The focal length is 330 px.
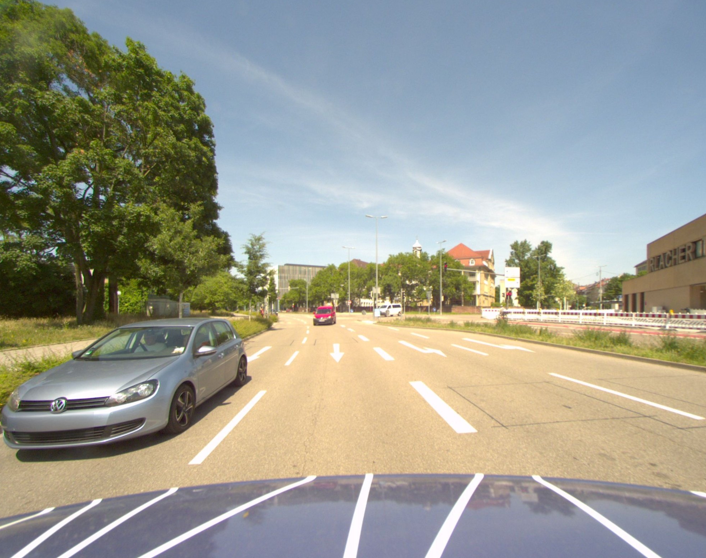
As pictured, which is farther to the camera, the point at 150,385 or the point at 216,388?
the point at 216,388

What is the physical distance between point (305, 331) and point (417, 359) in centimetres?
1510

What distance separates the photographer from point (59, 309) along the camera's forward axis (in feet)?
94.4

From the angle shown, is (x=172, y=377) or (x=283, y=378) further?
(x=283, y=378)

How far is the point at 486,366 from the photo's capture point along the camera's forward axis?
28.2 ft

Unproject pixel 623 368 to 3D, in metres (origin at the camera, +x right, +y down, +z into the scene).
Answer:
(6.86, 2.26, 7.70)

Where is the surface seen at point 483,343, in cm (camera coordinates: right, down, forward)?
(563, 282, 1359)

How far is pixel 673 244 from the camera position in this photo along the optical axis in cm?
2569

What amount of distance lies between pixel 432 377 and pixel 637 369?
5152 millimetres

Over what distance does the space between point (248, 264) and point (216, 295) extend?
35851mm

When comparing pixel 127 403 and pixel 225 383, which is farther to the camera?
pixel 225 383

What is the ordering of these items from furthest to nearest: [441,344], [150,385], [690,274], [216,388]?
[690,274], [441,344], [216,388], [150,385]

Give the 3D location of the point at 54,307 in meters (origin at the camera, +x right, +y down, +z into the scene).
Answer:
(-22.85, 2.34, 26.17)

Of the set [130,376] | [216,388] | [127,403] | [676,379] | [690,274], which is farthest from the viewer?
[690,274]

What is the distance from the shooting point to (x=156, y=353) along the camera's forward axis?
5.73 meters

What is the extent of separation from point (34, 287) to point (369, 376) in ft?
98.9

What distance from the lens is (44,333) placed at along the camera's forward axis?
50.7ft

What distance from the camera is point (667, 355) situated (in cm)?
855

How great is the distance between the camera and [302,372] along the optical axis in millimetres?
8642

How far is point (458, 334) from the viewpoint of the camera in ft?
57.5

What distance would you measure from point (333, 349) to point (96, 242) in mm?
15304

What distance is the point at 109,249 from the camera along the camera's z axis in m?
18.5

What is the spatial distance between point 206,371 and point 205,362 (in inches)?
14.5
